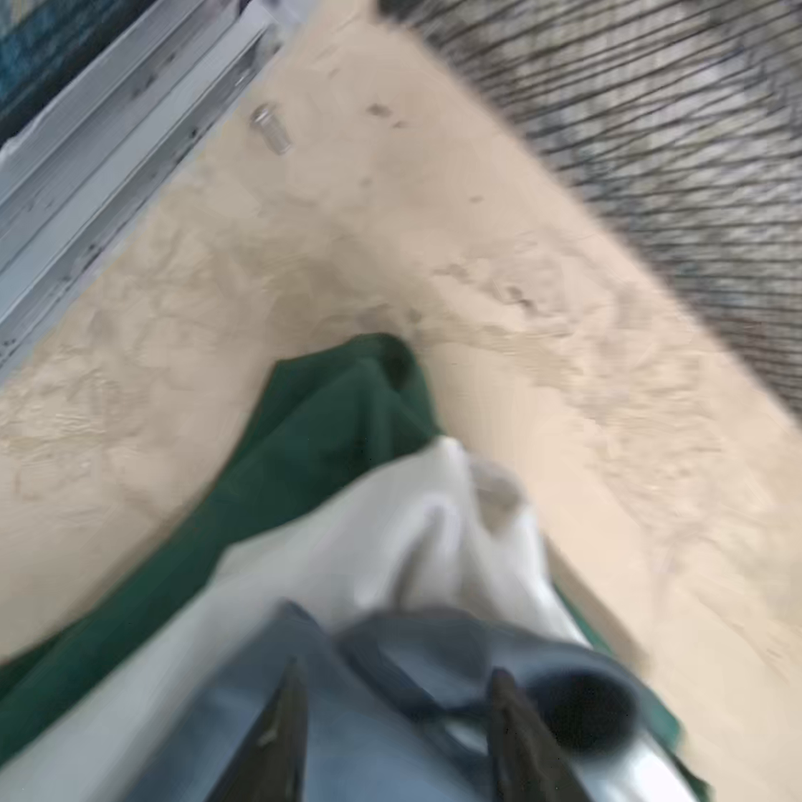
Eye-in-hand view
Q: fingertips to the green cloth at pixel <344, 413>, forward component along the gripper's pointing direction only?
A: Estimated 6.8 cm.
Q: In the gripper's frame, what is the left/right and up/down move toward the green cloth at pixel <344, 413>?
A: Move the gripper 1.4 cm left and 2.3 cm up.
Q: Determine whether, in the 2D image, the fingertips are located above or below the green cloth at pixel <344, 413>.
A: The fingertips appear below the green cloth at pixel <344, 413> in the 2D image.
